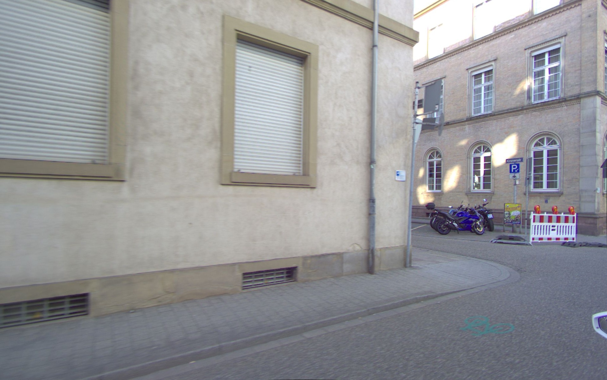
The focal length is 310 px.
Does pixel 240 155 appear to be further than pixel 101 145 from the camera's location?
Yes

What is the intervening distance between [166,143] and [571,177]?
1703 cm

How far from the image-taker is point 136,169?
3.99m

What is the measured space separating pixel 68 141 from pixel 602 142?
67.5ft

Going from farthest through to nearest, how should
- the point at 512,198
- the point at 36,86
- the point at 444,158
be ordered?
the point at 444,158
the point at 512,198
the point at 36,86

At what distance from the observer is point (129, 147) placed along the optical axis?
3.95 meters

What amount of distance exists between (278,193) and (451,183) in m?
16.7

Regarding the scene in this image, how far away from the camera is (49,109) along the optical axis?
3610mm

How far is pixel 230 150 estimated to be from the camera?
4791 mm

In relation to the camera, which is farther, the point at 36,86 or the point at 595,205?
the point at 595,205

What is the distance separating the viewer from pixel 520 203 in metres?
15.8

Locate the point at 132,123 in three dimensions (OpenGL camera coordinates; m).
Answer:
(-2.19, 0.83, -3.94)

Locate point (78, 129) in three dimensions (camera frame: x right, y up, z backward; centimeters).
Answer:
(-276, 74, -378)

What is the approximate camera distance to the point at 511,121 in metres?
16.1

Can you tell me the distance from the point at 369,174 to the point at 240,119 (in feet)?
8.71

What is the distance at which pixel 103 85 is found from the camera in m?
3.87

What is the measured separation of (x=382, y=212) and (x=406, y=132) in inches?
71.6

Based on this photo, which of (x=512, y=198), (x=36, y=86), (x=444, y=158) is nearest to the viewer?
(x=36, y=86)

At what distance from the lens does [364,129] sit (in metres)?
6.15

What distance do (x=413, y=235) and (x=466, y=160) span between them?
874cm

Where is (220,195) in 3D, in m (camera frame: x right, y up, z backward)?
(-1.25, -0.05, -4.59)

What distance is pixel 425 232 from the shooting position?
13214mm

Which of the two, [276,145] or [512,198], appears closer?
[276,145]
